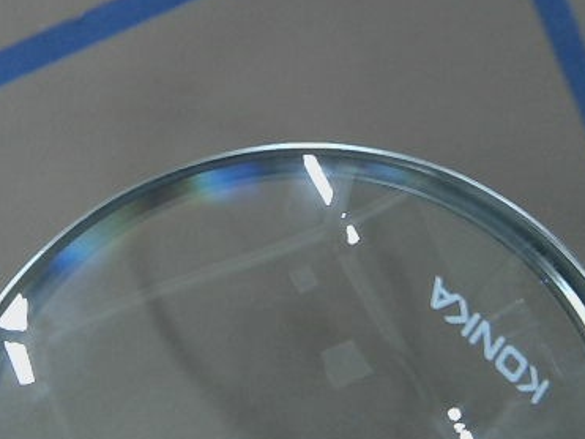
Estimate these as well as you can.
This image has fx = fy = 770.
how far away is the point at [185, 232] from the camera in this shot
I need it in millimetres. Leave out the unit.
236
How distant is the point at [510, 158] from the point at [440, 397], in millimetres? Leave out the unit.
78
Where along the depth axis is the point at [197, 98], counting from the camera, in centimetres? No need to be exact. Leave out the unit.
25
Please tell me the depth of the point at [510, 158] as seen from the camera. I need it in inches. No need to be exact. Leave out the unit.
10
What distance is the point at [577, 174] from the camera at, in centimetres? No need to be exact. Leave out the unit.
24
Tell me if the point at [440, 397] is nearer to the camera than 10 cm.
No.
